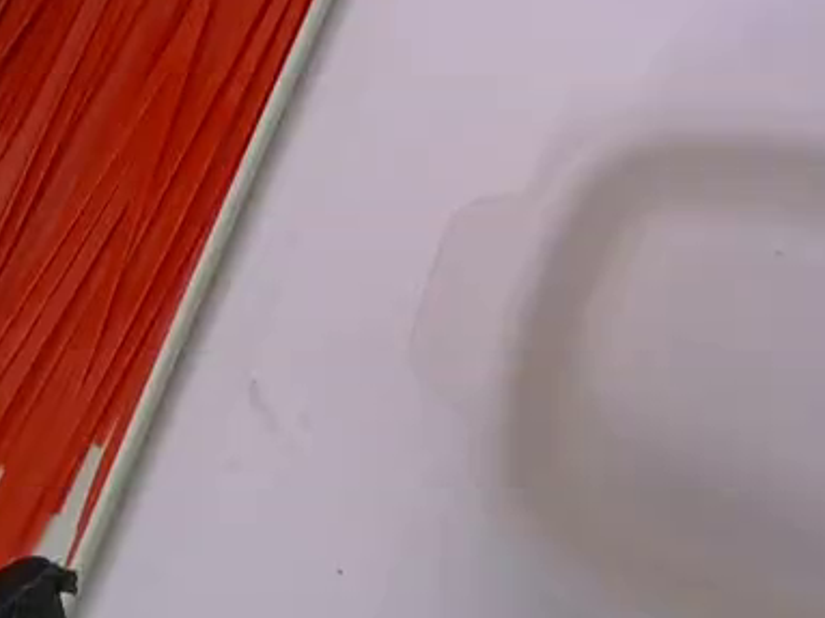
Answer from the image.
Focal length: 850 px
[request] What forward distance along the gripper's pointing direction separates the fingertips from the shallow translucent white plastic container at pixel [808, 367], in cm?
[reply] 14.7 cm.
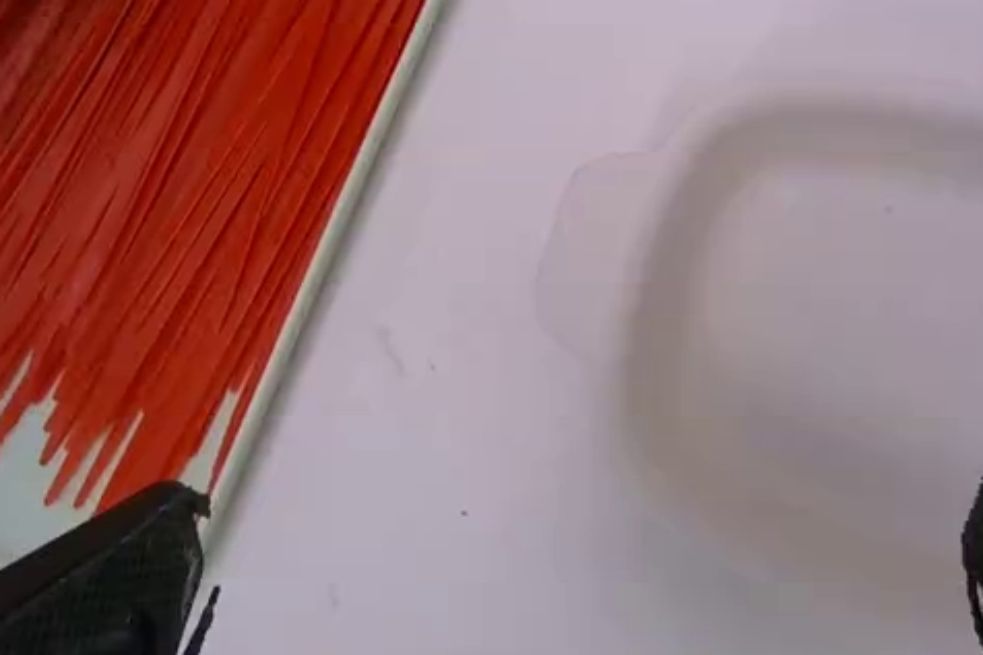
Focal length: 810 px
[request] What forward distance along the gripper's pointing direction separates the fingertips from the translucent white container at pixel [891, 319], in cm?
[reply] 14.5 cm.
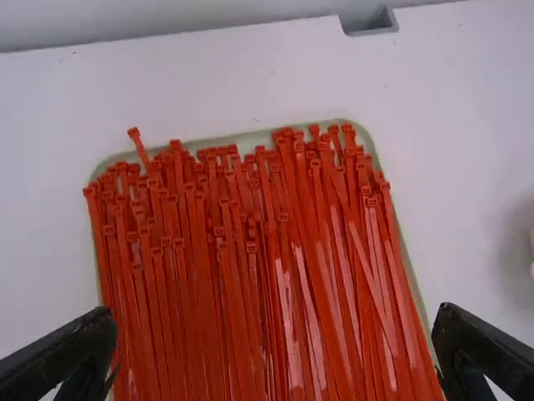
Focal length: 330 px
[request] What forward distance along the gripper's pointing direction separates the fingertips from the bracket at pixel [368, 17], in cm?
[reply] 37.1 cm.
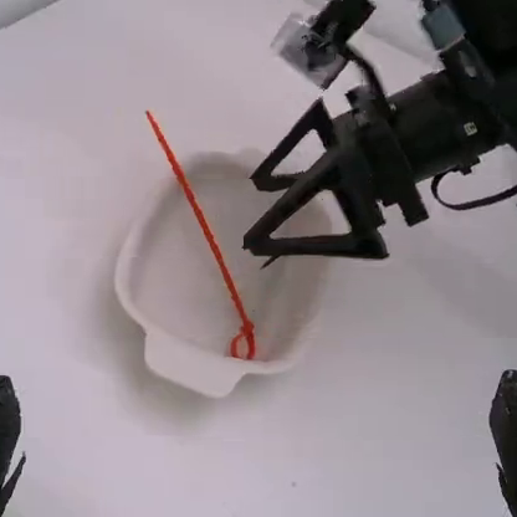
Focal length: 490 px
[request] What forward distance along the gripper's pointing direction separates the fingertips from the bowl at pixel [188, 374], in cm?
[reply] 14.6 cm.
